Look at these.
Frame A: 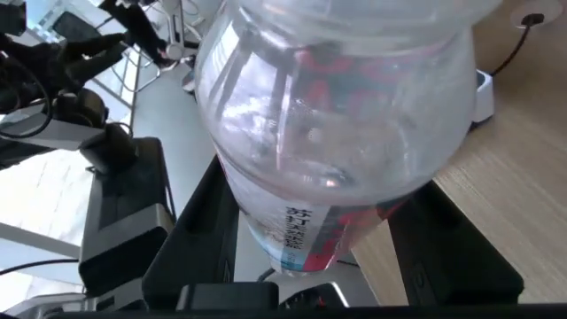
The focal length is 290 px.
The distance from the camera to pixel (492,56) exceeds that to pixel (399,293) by 11 centimeters.
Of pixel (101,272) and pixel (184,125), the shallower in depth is pixel (101,272).
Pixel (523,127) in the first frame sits 35 centimeters from the camera.
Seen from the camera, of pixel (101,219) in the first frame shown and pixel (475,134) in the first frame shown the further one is pixel (101,219) in the first frame shown.
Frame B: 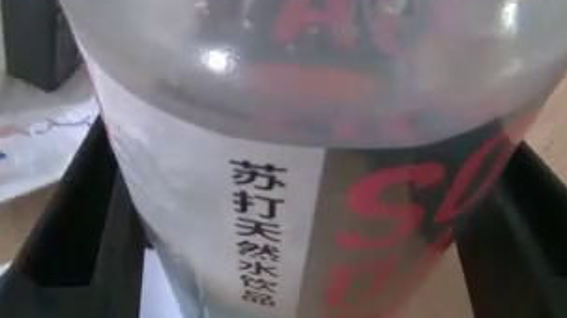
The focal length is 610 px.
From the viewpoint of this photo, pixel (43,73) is 38 centimeters away.
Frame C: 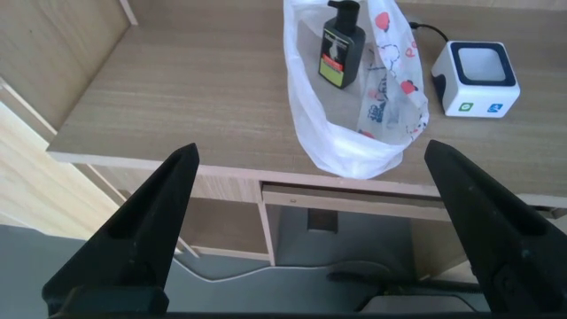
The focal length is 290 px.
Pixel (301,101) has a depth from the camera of 38 centimeters.
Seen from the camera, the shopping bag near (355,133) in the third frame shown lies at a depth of 34 centimeters.
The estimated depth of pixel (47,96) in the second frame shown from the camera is 40 centimeters.
